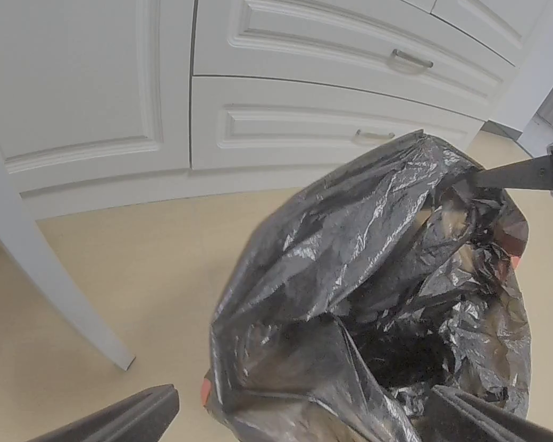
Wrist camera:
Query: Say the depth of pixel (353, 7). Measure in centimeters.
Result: 37.6 cm
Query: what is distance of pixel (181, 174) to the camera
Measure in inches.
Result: 20.8 in
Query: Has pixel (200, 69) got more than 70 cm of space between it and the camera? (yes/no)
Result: no
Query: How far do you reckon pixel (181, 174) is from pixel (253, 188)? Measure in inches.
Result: 6.5 in
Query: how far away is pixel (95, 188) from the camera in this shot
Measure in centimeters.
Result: 47.7 cm
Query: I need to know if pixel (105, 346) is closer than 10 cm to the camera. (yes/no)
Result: no
